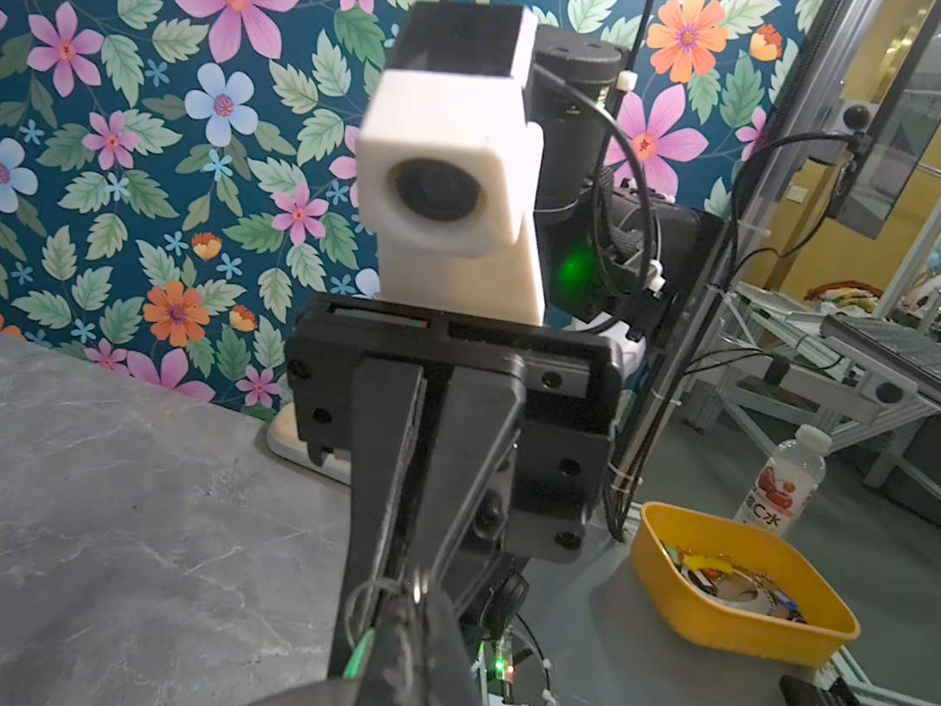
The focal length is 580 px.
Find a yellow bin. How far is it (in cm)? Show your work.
Location: (715, 625)
Edges: (632, 560), (856, 619)
Size in pixels = sqrt((856 - 632)**2 + (619 - 560)**2) = 232 px
Actual size ~ 25.7 cm
Depth = focal length * actual size / size in pixels = 580 * 25.7 / 232 = 64.2 cm
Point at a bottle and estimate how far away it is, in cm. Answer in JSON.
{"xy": [790, 478], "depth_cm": 79.6}
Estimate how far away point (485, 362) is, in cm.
16.2
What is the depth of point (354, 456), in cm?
14.8
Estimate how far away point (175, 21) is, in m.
0.666
